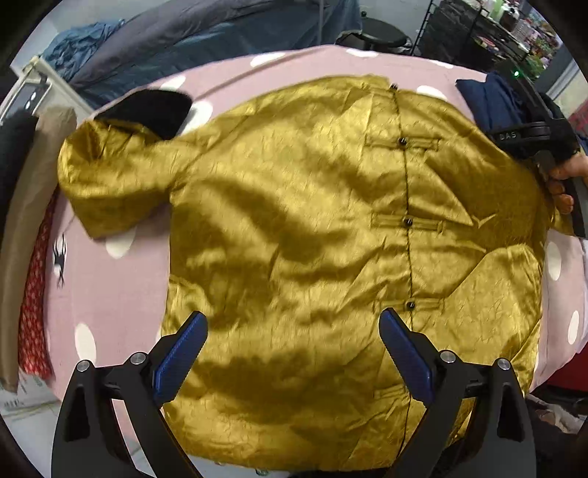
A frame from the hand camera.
depth from camera for the pink polka-dot bed at x=110, y=293
Use a full sentence.

The camera depth at the pink polka-dot bed at x=110, y=293 is 27.0 cm.

What's the camera's distance to the spot at pixel x=398, y=157? Use a full sentence.

Measured from the camera, the spot at pixel x=398, y=157 is 21.0 cm away.

Give me the range from the camera to the spot at pixel x=241, y=206. Use a full sentence.

The spot at pixel x=241, y=206 sits 21.4 cm from the camera.

Quick check: how far is the spot at pixel x=256, y=378 from the pink polka-dot bed at x=110, y=293? Use a full sentence.

Measured point to point, the spot at pixel x=256, y=378 and the pink polka-dot bed at x=110, y=293 are 27.4 cm apart.

Depth reading at the spot at pixel x=414, y=146? Use a full sentence.

The spot at pixel x=414, y=146 sits 20.7 cm from the camera.

Tell me if the spot at pixel x=233, y=242 is nearer to the camera than 9 cm. (yes/no)

No.

For this image, determine the depth of the spot at pixel x=256, y=378. Use a full sentence.

Relative to the camera, the spot at pixel x=256, y=378 sits at a depth of 19.5 cm.

Tell me the distance between the camera and the spot at pixel x=301, y=373. Use a full sentence.

The estimated depth of the spot at pixel x=301, y=373 from the camera is 19.6 cm.

